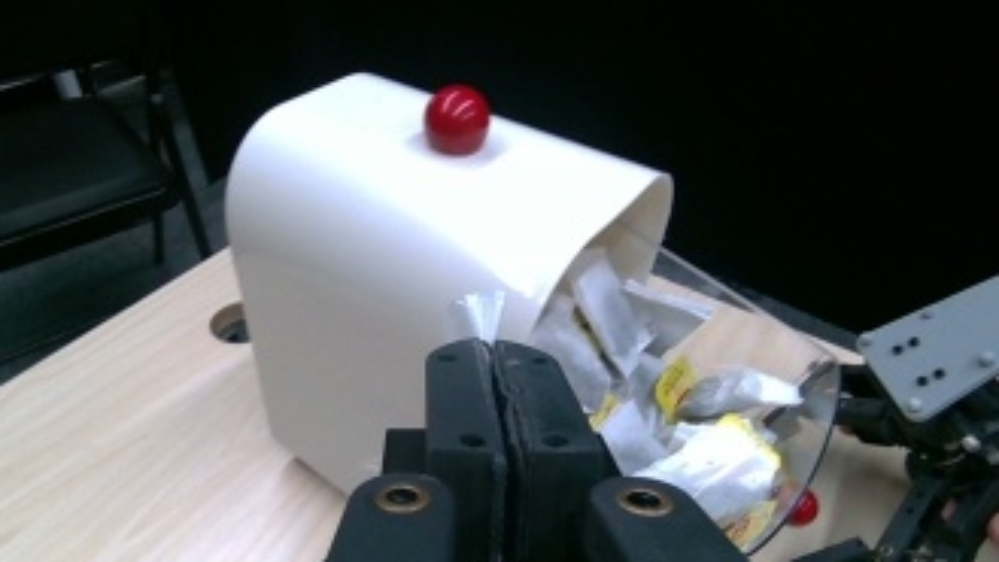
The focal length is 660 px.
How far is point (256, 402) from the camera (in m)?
0.451
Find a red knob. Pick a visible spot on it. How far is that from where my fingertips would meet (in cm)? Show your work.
Where the fingertips would meet: at (487, 408), depth ≈ 11.4 cm
Red knob: at (456, 116), depth ≈ 24.7 cm
Forward = object depth - fingertip depth = 24.7 - 11.4 = 13.3 cm
Right of the fingertips ≈ 0.0 cm
Down from the fingertips ≈ -10.1 cm
Straight-line distance = √(forward² + right² + down²) = √(13.3² + 0.0² + (-10.1)²) = 16.7 cm
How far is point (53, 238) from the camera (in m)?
1.029
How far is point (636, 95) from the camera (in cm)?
141.1
